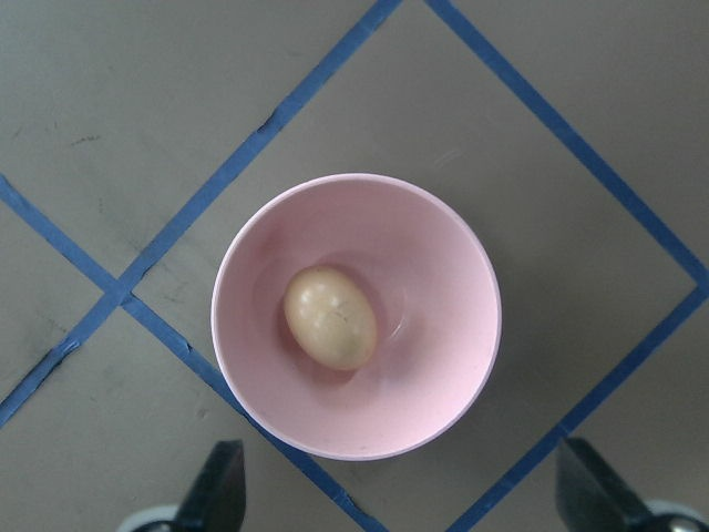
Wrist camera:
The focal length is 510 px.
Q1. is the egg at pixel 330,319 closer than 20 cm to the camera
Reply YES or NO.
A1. NO

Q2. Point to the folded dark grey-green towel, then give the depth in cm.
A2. No folded dark grey-green towel visible

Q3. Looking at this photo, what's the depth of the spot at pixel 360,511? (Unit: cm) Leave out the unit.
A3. 30.3

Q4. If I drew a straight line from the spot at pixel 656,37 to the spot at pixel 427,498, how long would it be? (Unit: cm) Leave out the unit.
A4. 29.2

